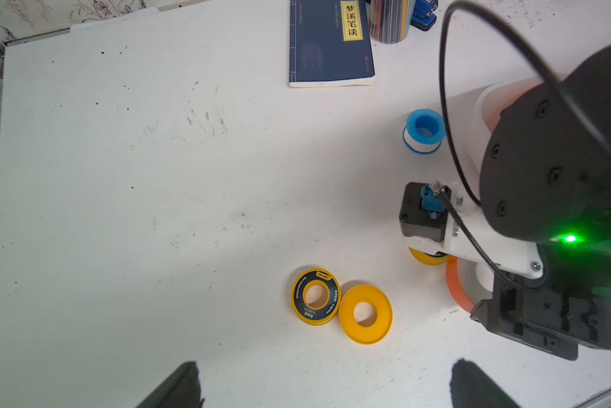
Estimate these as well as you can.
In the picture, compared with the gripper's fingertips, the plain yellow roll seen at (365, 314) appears higher.
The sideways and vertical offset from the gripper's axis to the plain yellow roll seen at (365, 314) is 1.3 in to the right and 6.0 in down.
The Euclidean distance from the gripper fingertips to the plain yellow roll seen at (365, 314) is 9.2 in.
